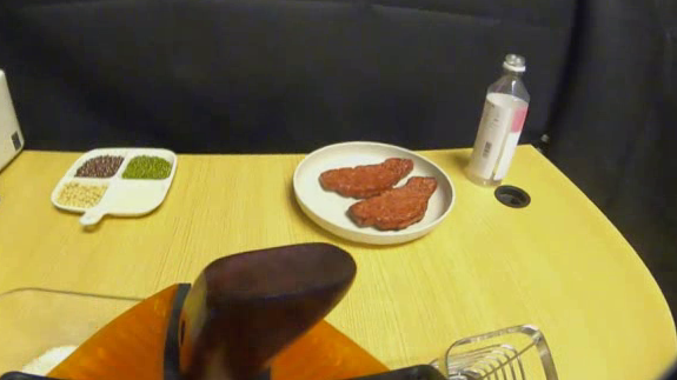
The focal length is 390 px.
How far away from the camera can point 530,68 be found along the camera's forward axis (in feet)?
2.465

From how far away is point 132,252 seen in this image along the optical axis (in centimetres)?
35.0

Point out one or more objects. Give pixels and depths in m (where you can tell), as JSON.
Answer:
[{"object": "small bottle", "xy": [500, 121], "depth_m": 0.471}, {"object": "wire chopstick holder", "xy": [505, 377]}, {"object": "clear container", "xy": [11, 347]}]

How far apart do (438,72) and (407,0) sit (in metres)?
0.164

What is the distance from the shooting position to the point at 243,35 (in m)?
0.533

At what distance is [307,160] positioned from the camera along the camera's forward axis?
504 mm

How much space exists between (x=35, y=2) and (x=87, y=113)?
0.815 ft

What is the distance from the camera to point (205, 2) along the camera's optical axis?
485mm

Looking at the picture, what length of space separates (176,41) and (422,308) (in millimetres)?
542

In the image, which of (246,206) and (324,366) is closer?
(324,366)

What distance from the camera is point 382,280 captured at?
1.200ft

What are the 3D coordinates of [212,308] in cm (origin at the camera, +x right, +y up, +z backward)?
(-2.2, -2.6, -6.6)

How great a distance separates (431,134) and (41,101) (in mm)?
753

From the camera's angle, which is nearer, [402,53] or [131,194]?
[131,194]

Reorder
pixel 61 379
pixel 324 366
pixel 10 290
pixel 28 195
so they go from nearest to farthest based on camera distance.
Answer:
pixel 61 379
pixel 324 366
pixel 10 290
pixel 28 195

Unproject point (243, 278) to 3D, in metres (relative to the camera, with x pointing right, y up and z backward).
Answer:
(-0.017, -0.019, -0.067)

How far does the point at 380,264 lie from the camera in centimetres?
38.6

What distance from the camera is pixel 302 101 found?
2.065ft
